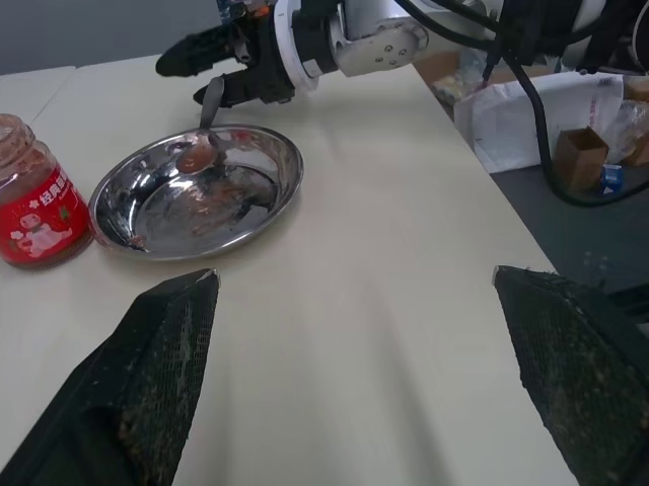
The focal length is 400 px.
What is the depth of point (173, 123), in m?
0.392
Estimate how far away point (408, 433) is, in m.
0.168
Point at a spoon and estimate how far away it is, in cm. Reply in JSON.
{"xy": [204, 122], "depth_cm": 34.5}
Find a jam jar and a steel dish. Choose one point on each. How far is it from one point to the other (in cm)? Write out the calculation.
Jam jar: at (38, 193), depth ~ 24.0 cm
Steel dish: at (266, 186), depth ~ 28.7 cm
Gap across the image ~ 13.2 cm
Depth gap = 28.7 - 24.0 = 4.7 cm
Straight-line distance = sqrt(gap across the image**2 + depth gap**2) = sqrt(13.2**2 + 4.7**2) = 14.0 cm
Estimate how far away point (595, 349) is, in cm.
6.4
